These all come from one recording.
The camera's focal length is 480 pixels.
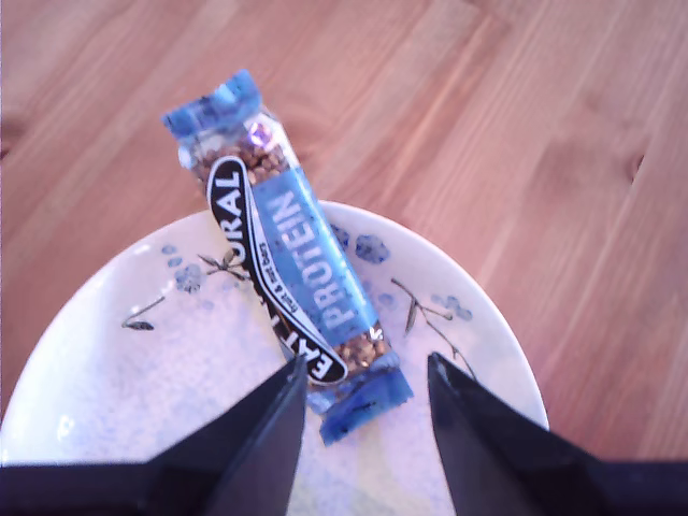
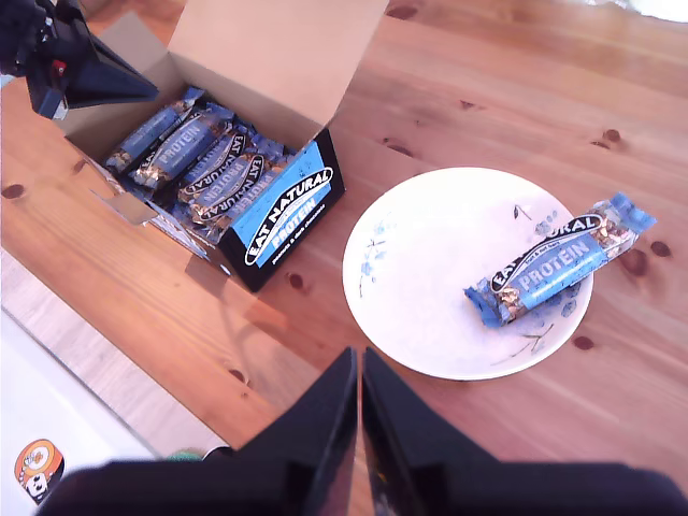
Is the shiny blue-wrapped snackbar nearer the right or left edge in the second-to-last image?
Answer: left
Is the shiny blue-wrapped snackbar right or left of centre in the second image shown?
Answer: right
